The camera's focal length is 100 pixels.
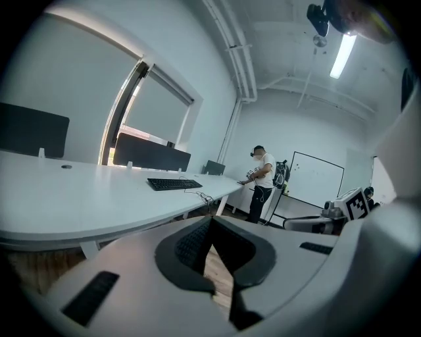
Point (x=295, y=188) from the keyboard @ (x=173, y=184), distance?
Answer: 2.052 meters
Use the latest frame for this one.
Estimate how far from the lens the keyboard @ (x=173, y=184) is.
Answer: 0.620 meters
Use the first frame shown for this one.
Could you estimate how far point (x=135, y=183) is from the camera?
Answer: 0.467 meters
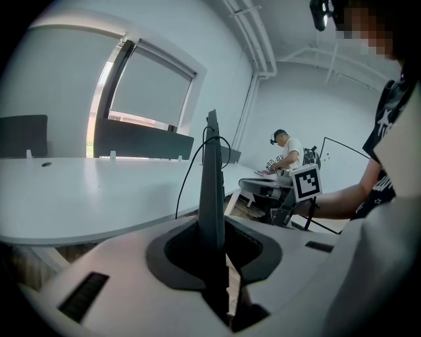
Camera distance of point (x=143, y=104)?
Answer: 0.678 meters
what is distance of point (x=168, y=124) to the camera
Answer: 1.014 meters
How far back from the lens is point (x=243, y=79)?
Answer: 1.277 meters
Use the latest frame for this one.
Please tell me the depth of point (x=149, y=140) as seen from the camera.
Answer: 0.638 meters
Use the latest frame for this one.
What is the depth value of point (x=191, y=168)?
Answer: 0.810 meters
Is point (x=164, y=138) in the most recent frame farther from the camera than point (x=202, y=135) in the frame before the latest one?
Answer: nope
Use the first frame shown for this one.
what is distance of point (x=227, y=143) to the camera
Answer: 2.067 meters
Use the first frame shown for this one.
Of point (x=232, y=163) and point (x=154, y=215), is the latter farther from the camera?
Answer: nope
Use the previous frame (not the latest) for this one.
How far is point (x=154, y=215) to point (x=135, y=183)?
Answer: 0.292 meters
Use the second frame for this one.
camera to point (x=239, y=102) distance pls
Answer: 1.441 meters
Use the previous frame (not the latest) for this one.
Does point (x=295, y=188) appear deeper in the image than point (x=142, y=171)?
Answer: yep
